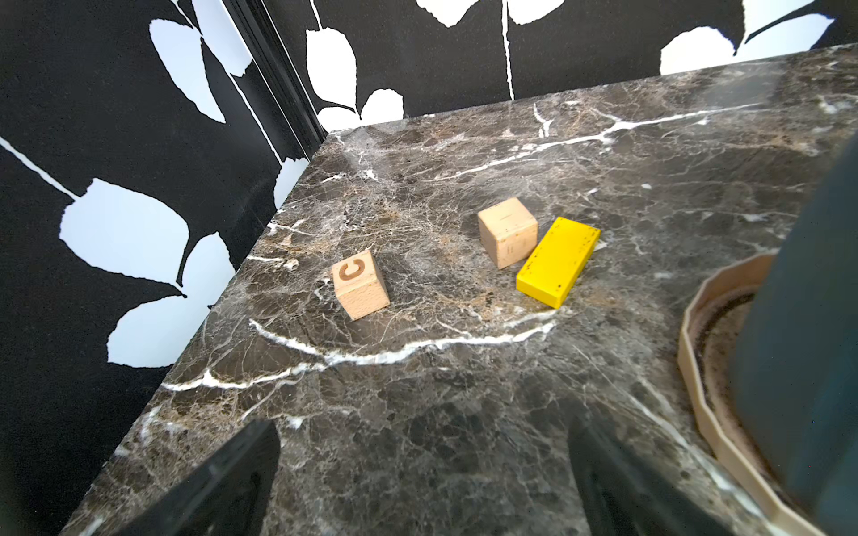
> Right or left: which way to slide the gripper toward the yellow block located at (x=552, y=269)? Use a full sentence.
The side of the gripper that the yellow block located at (x=552, y=269) is on is the right.
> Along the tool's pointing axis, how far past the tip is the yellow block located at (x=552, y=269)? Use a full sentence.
Ignoring sideways offset, the yellow block located at (x=552, y=269) is ahead of the fingertips along the tool axis by 100 mm.
